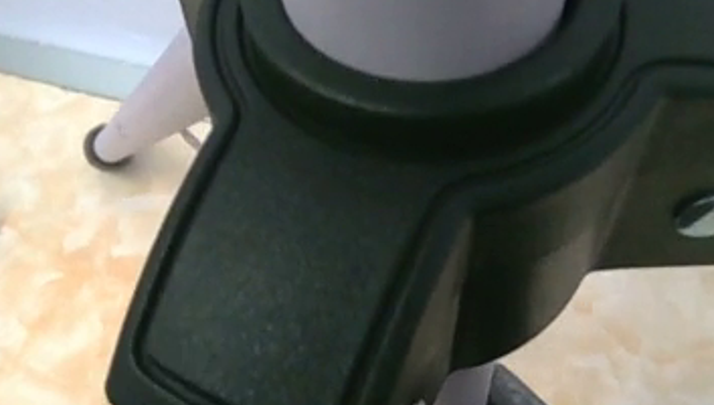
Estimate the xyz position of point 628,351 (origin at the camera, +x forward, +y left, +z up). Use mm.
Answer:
(318, -100, -55)

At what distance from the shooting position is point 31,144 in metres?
0.391

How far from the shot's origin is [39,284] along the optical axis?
1.149 feet

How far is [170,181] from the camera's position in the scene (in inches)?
14.74

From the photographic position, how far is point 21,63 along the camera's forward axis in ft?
1.393

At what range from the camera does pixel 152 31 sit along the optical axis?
1.348 ft

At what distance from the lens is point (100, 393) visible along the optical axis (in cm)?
32.2

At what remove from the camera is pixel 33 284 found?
35.0 cm

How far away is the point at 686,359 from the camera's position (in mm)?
315

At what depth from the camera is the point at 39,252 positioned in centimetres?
35.9
